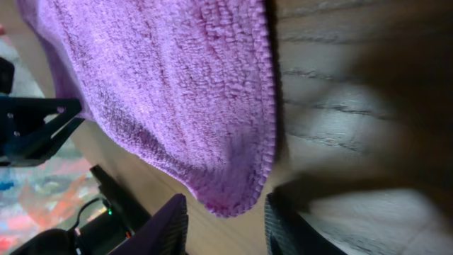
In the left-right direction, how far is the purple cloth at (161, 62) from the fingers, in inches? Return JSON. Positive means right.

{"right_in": -1.1}

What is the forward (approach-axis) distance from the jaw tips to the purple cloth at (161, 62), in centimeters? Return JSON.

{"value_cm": 3.0}

